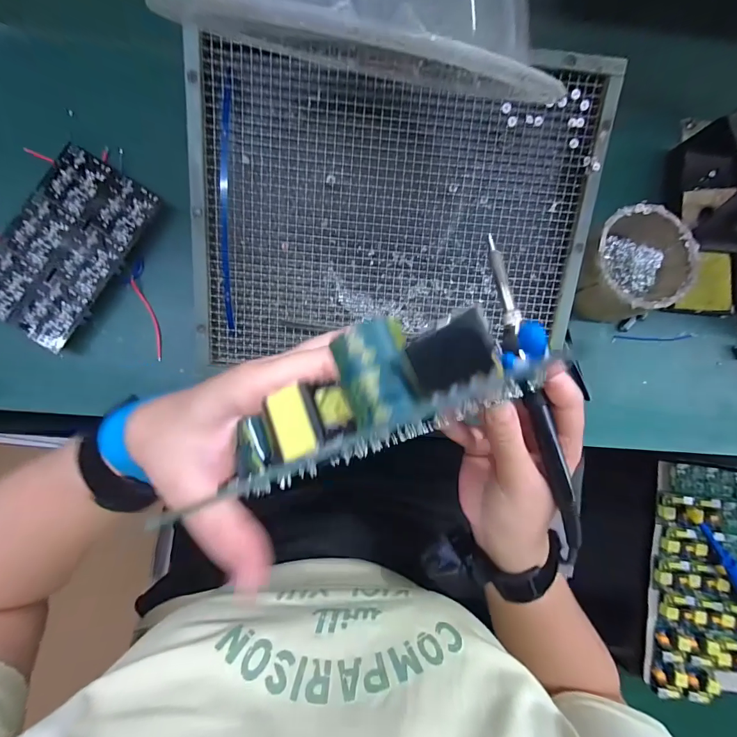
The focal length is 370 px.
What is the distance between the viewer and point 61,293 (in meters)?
0.306

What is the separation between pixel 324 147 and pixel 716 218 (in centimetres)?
34.2

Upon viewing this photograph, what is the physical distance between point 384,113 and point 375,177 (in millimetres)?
41

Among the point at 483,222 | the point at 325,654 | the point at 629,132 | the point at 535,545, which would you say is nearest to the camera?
the point at 325,654

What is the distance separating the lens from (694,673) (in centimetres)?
79.6

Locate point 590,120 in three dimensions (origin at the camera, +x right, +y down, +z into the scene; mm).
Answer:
(161, -180, 269)

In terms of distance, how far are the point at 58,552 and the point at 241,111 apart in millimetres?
343

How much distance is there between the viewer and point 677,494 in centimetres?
84.6

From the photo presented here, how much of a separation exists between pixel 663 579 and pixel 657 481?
21.2cm

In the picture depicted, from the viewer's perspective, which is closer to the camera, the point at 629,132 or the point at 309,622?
the point at 309,622

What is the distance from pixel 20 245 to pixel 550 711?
496 millimetres

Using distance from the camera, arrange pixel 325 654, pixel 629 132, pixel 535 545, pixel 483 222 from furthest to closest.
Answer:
1. pixel 629 132
2. pixel 483 222
3. pixel 535 545
4. pixel 325 654

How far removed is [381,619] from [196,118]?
352mm

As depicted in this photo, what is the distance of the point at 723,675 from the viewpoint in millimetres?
807

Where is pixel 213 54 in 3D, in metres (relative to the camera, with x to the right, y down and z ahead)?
(-0.103, -0.208, 0.246)

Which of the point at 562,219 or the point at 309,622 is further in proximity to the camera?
the point at 562,219

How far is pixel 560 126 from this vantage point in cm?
27.0

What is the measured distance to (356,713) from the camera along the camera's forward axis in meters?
0.189

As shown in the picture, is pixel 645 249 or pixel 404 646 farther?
pixel 645 249

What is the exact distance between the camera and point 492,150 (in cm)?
27.3

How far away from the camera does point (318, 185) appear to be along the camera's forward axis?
275 mm

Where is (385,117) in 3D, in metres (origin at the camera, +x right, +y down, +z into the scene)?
(0.012, -0.179, 0.264)

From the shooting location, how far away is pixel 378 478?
17.09 inches
